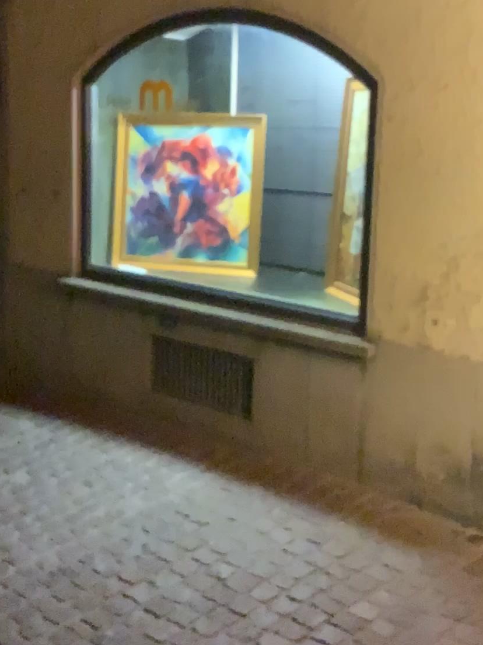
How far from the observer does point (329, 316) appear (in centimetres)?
428

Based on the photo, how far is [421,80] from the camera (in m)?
3.77

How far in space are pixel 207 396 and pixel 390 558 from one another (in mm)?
1468

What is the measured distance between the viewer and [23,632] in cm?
317

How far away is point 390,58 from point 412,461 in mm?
1705

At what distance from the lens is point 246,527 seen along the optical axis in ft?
12.7

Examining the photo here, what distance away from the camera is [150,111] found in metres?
4.82

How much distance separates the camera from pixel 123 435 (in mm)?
5061

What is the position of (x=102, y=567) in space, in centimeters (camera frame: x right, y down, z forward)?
(-51, 89, 357)

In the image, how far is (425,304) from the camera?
3.94m

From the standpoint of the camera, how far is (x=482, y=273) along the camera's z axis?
12.3 feet

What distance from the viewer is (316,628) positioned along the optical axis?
3179mm

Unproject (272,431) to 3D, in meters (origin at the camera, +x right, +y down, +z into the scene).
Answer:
(0.15, 0.51, 4.57)

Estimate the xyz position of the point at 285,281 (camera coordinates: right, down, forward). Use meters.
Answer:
(0.23, -0.21, 4.91)

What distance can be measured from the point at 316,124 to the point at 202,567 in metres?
1.97
